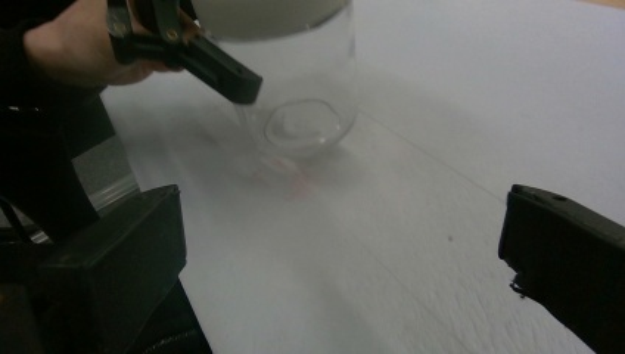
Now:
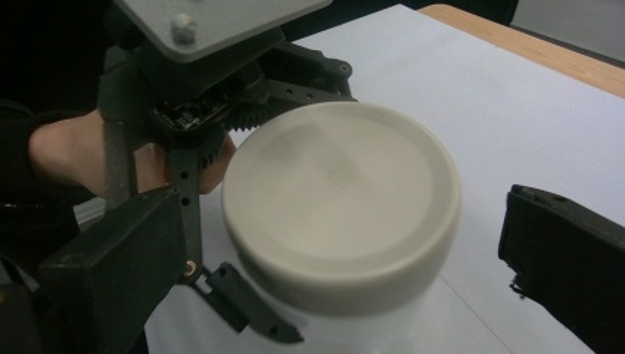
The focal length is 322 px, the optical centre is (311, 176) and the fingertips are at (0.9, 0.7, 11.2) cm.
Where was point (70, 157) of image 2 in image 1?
[62, 40]
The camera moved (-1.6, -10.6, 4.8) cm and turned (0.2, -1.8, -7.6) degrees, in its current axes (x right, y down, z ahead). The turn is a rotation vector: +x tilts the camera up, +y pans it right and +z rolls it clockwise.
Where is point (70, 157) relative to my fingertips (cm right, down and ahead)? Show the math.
Match in image 1: (62, 40)
Lens distortion: small
Corrected for the turn = (62, 40) rotated by (-0.2, 1.8, 7.6) degrees = (98, 14)
Parallax in y = 14 - 157 = -143 px
Pixels from centre = 14 - 176 = -162 px
Depth = (focal length * move down - pixels from centre * move ahead) / parallax = (322 * (-10.6) - (-162) * 4.8) / (-143) = (-3413.2 - (-777.6)) / (-143) = -2635.6 / (-143) = 18.4 cm
Right of the camera ≈ -14.0 cm
Down from the camera ≈ -1.1 cm
From the fingertips = (right, down, depth) - fingertips = (-14.0, -1.1, 18.4) - (0.9, 0.7, 11.2) = (-14.9, -1.8, 7.2) cm
Would closing now pinch that exact spot? no
